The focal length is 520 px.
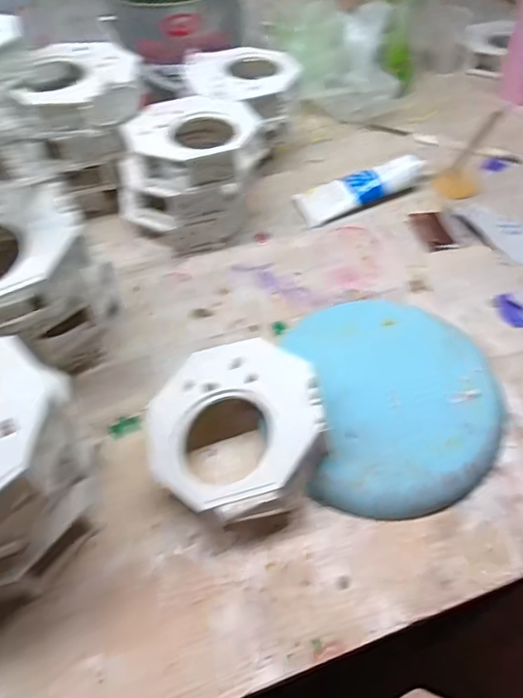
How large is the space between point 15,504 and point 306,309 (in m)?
0.265

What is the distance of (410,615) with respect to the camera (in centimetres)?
31.9

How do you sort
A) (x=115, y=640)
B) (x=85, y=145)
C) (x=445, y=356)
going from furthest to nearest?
(x=85, y=145)
(x=445, y=356)
(x=115, y=640)

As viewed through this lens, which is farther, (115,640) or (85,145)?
(85,145)

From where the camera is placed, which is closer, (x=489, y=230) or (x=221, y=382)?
(x=221, y=382)

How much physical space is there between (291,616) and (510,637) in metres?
0.209

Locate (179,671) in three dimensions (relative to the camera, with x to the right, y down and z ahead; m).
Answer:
(-0.044, 0.177, 0.318)

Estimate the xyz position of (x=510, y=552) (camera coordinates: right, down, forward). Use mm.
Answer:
(159, 129, 334)

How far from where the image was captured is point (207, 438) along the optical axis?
1.329 feet

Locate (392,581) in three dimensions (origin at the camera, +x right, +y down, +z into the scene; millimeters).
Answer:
(81, 140, 329)

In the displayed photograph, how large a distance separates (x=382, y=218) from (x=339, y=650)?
0.393 metres

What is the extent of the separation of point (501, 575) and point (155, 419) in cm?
24.3

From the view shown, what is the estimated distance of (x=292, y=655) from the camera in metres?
0.318

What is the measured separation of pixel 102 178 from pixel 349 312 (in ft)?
0.960

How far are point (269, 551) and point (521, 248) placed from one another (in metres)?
0.371

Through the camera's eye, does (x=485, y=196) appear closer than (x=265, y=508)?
No

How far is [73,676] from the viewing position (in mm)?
326

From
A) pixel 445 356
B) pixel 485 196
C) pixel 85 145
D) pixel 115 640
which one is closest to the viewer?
pixel 115 640

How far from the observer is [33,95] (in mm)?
469

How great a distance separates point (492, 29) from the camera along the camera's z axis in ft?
2.410

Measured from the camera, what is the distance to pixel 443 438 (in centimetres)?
36.4

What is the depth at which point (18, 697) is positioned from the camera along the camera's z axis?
0.322 meters

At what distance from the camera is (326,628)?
0.324 metres
